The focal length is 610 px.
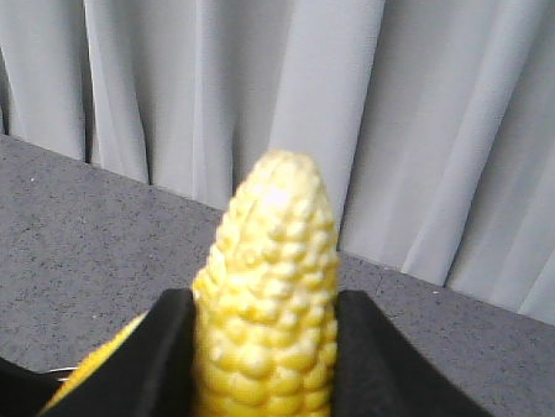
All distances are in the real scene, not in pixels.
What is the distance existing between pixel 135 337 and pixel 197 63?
19.91 inches

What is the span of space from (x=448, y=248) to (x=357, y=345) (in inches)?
21.89

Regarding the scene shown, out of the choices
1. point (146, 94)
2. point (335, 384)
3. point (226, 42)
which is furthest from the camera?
point (146, 94)

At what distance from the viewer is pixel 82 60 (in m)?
0.648

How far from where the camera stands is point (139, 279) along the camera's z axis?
62.1 centimetres

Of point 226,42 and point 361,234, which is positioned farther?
point 361,234

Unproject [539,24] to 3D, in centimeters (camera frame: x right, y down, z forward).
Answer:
(19.5, -13.7, 45.6)

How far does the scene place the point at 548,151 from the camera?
20.71 inches

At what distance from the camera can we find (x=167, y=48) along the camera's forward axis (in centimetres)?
59.9

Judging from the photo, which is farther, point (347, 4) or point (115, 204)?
point (115, 204)

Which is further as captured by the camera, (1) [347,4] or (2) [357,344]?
(1) [347,4]

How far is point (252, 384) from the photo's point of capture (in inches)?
3.60

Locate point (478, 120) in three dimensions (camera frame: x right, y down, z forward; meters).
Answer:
(0.166, -0.073, 0.508)

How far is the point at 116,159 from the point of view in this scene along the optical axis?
2.366 feet

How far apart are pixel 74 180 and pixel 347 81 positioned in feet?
1.185

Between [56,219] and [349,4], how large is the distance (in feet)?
1.277

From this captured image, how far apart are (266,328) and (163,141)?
60.5 cm

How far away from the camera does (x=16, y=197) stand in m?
0.684

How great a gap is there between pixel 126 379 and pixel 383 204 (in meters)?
0.556

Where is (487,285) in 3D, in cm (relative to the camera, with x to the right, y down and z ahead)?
(21.6, 7.8, 64.0)

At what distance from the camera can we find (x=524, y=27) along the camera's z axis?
17.93 inches

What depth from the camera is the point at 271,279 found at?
0.100 m

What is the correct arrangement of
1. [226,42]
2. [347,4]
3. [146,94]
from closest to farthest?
1. [347,4]
2. [226,42]
3. [146,94]
